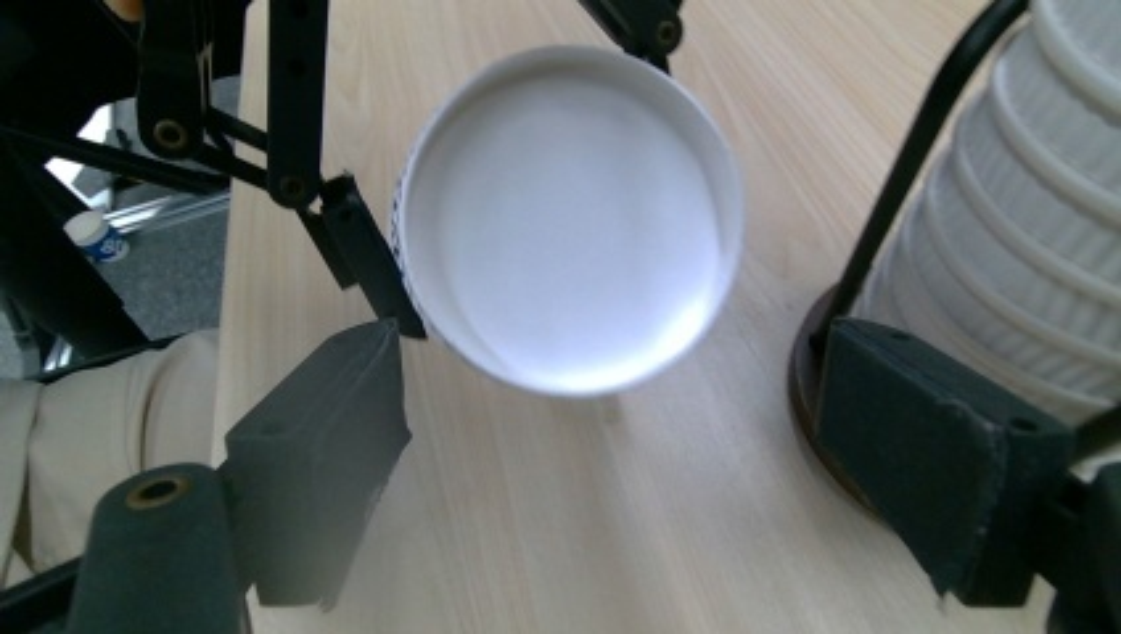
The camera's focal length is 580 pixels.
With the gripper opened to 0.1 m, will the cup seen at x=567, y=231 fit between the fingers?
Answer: yes
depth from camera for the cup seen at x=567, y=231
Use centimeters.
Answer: 9.8 cm
